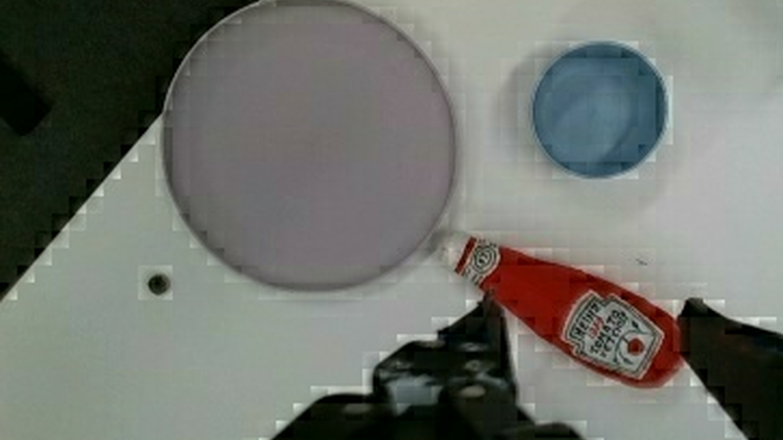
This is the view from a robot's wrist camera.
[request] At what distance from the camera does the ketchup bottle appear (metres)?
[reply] 0.540
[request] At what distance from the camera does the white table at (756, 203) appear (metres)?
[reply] 0.594
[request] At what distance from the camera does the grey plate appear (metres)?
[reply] 0.566
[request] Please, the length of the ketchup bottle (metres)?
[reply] 0.195
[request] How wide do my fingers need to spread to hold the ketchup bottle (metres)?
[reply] 0.063
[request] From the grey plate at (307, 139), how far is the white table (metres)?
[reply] 0.397
